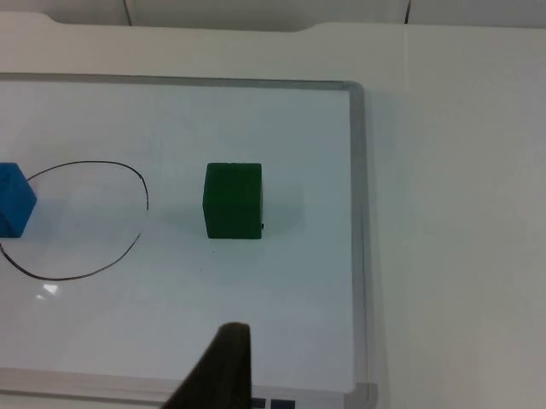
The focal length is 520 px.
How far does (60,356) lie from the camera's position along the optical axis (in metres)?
0.40

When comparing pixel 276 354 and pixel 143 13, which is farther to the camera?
pixel 143 13

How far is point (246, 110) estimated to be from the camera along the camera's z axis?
590 millimetres

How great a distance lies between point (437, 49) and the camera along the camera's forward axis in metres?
0.66

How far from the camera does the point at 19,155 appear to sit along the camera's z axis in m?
0.55

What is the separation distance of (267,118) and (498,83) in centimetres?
27.6

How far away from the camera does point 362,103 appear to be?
0.59 meters

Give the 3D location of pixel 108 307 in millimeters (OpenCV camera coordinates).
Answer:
(-135, 73, 431)

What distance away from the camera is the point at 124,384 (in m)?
0.39

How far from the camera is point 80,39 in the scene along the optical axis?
701 millimetres

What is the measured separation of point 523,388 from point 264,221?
0.25 metres

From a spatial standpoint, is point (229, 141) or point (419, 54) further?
point (419, 54)

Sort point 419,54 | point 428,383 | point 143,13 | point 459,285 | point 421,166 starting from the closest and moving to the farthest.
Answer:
point 428,383
point 459,285
point 421,166
point 419,54
point 143,13

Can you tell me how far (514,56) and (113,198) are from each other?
1.669 ft

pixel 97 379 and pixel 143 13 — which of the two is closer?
pixel 97 379

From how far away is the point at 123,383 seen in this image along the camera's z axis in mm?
389

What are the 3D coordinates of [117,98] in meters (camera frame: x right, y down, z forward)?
(-0.180, -0.141, 0.609)

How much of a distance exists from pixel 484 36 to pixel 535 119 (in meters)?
0.17

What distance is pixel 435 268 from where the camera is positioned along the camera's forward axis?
0.45 metres

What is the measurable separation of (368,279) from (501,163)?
20.3 centimetres

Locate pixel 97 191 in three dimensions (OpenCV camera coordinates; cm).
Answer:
(-17.2, -2.8, 51.5)

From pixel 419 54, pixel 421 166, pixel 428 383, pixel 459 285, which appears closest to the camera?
pixel 428 383

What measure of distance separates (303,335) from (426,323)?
0.10 meters
